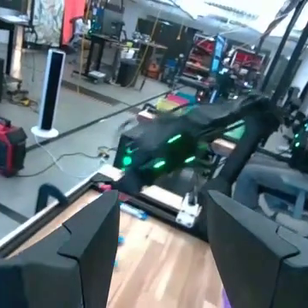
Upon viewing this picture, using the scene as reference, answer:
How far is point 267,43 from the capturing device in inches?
193.00

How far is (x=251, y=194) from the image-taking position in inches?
85.14

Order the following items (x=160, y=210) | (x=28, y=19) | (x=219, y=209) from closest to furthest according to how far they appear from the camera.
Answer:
(x=219, y=209), (x=160, y=210), (x=28, y=19)

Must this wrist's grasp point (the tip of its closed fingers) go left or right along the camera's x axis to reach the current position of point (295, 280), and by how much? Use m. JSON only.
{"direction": "right", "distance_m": 0.024}

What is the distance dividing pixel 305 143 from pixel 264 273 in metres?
1.932

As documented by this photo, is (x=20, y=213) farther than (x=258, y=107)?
Yes

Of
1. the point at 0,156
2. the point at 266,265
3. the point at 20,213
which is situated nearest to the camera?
the point at 266,265

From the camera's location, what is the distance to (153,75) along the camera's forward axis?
5.839 m

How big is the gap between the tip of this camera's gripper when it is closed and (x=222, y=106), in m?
0.535

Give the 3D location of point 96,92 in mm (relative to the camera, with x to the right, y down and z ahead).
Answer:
(-1150, -1214, 5464)

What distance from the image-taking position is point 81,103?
15.101ft

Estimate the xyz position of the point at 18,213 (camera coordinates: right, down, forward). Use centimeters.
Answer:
(-95.2, 41.7, 188.8)

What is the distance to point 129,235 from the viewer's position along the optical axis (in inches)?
28.71

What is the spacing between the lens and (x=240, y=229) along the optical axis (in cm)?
7.7

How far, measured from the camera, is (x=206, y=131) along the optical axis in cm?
54.0

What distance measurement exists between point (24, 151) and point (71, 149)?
2.644ft

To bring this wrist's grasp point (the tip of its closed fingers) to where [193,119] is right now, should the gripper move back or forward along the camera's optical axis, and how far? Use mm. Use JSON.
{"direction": "forward", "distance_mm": 441}

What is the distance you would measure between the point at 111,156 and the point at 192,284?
261.0cm

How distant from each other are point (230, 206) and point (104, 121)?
4.172m

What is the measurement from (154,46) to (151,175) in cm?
546.8

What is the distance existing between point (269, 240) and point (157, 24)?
5933 mm

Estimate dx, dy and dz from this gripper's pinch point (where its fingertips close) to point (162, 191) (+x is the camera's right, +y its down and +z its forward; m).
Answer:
(0.023, 0.110, 0.861)

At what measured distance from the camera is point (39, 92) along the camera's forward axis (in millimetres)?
4219

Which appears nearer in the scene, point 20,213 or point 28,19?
point 20,213

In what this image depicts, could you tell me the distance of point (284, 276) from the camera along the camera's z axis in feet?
0.194

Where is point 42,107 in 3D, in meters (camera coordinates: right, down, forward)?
(-1.244, -0.519, 3.026)

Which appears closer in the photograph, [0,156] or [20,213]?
[20,213]
